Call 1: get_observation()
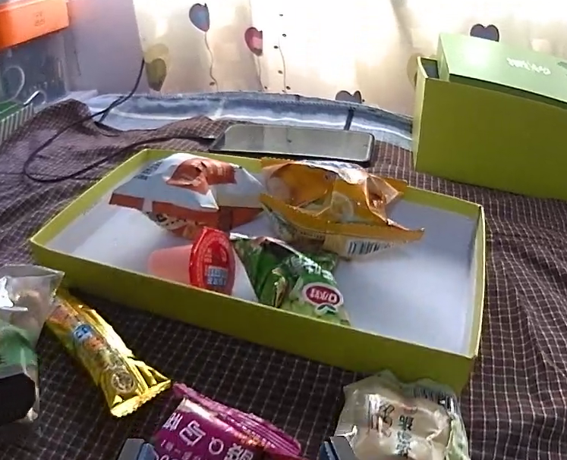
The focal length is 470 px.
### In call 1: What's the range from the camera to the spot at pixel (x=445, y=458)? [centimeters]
about 17.2 centimeters

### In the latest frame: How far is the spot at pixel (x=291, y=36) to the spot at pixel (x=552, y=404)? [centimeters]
about 55.9 centimeters

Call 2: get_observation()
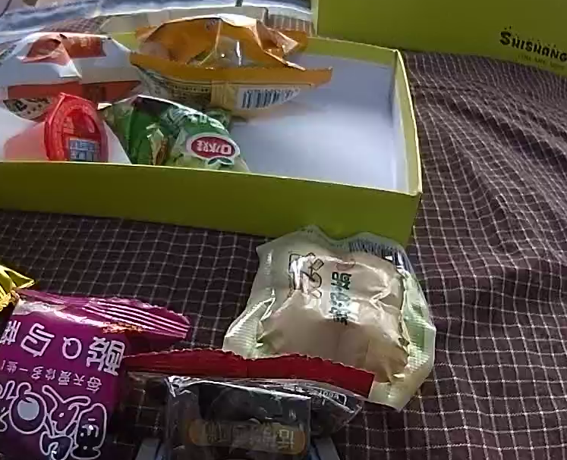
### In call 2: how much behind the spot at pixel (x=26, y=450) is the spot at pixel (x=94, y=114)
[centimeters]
about 11.1 centimeters

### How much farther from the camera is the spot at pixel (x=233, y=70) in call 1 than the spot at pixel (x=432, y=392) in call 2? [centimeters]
56.8 centimeters

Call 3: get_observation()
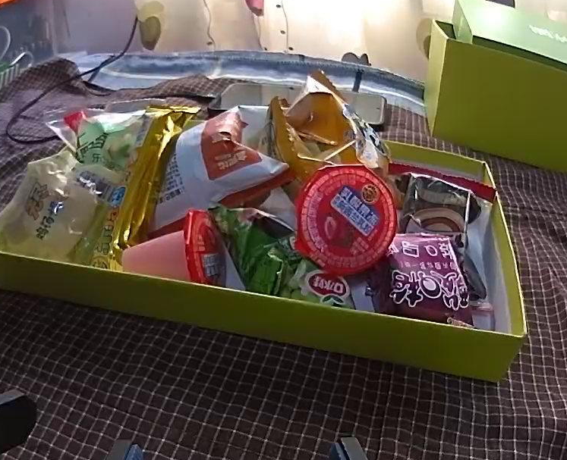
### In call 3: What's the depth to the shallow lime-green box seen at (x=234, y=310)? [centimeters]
about 19.6 centimeters

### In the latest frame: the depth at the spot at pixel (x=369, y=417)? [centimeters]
about 17.6 centimeters

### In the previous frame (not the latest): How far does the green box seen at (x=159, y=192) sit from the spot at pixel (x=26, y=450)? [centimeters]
about 11.1 centimeters

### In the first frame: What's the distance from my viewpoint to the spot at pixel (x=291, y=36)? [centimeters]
about 61.4 centimeters

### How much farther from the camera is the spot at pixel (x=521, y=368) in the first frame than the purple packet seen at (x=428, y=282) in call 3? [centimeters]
3.5 centimeters

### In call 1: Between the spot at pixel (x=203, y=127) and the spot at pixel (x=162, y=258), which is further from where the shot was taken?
the spot at pixel (x=203, y=127)

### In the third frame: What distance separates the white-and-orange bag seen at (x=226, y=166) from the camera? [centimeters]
about 23.7 centimeters

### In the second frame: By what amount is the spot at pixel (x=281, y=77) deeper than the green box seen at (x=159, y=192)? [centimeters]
about 4.1 centimeters

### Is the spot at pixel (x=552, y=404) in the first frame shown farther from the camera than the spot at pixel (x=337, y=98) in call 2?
no

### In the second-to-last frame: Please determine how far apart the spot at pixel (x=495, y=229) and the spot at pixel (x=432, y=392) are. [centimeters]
about 9.0 centimeters

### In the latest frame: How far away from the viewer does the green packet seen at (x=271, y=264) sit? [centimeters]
about 20.1 centimeters

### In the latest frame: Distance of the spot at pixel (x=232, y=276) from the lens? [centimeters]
about 21.5 centimeters

